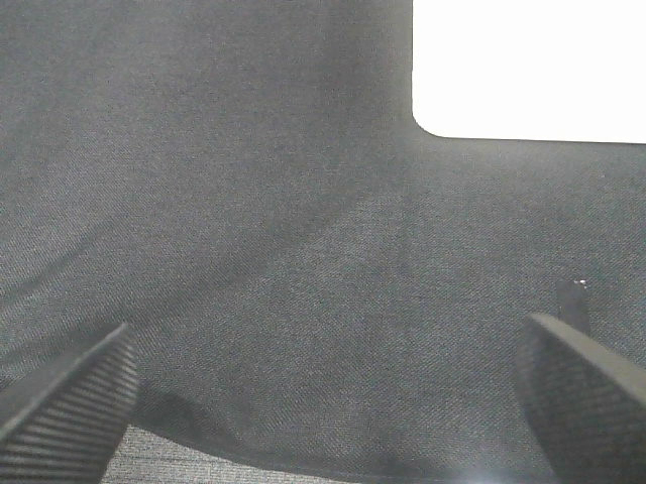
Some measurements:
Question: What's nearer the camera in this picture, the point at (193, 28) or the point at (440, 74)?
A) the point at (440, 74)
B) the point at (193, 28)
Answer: A) the point at (440, 74)

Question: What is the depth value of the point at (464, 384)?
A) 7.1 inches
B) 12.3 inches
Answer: B) 12.3 inches

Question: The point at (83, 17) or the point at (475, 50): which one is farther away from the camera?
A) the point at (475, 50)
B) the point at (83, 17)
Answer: B) the point at (83, 17)

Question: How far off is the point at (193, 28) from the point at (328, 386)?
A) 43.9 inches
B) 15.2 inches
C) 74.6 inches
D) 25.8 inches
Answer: B) 15.2 inches

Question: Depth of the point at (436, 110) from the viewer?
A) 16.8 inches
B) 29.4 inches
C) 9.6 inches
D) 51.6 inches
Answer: A) 16.8 inches

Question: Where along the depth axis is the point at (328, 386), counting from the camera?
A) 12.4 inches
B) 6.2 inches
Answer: A) 12.4 inches

